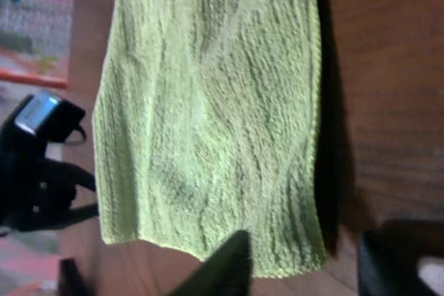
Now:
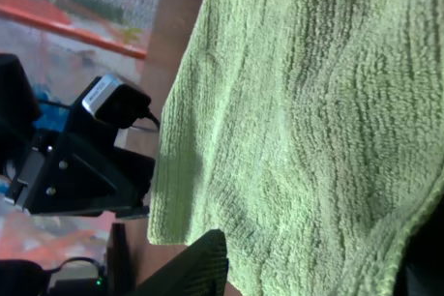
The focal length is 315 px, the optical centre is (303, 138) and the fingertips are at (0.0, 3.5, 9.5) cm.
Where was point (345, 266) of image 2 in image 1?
[263, 183]
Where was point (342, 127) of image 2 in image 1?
[238, 72]
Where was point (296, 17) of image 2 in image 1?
out of view
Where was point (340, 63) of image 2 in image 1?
[230, 26]
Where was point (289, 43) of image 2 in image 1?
[190, 20]
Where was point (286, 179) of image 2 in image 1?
[210, 134]
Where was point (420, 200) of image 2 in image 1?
[306, 111]
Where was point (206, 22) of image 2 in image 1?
[121, 26]
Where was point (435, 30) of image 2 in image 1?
out of view
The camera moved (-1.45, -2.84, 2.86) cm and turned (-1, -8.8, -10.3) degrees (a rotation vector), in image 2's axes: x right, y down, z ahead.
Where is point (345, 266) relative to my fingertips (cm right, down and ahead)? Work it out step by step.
Same point in image 1: (263, 183)
Lens distortion: small
Corrected for the turn = (263, 183) rotated by (1, 8.8, 10.3) degrees = (305, 174)
Parallax in y = 174 − 266 = -92 px
Pixels from centre = 174 − 138 = 36 px
Depth = (focal length × move down − pixels from centre × move ahead) ÷ parallax = (315 × (-2.84) − 36 × 2.86) ÷ (-92) = (-894.6 − 102.96) ÷ (-92) = -997.56 ÷ (-92) = 10.8 cm
Right of the camera = (x − centre x) × depth ÷ focal length = (345 − 303) × 10.8 ÷ 315 = 1.4 cm
Down from the camera = (y − centre y) × depth ÷ focal length = (266 − 138) × 10.8 ÷ 315 = 4.4 cm
From the fingertips = (right, down, depth) − fingertips = (1.4, 4.4, 10.8) − (0.0, 3.5, 9.5) = (1.4, 0.9, 1.3) cm
If I closed now, would that point be between the fingertips? maybe
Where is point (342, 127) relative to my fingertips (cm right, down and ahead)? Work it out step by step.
Same point in image 1: (238, 72)
Lens distortion: small
Corrected for the turn = (238, 72) rotated by (1, 8.8, 10.3) degrees = (300, 61)
Parallax in y = 61 − 127 = -66 px
Pixels from centre = 61 − 138 = -77 px
Depth = (focal length × move down − pixels from centre × move ahead) ÷ parallax = (315 × (-2.84) − (-77) × 2.86) ÷ (-66) = (-894.6 − (-220.22)) ÷ (-66) = -674.38 ÷ (-66) = 10.2 cm
Right of the camera = (x − centre x) × depth ÷ focal length = (342 − 303) × 10.2 ÷ 315 = 1.3 cm
Down from the camera = (y − centre y) × depth ÷ focal length = (127 − 138) × 10.2 ÷ 315 = -0.4 cm
From the fingertips = (right, down, depth) − fingertips = (1.3, -0.4, 10.2) − (0.0, 3.5, 9.5) = (1.3, -3.9, 0.7) cm
If I closed now, would that point be between the fingertips? no
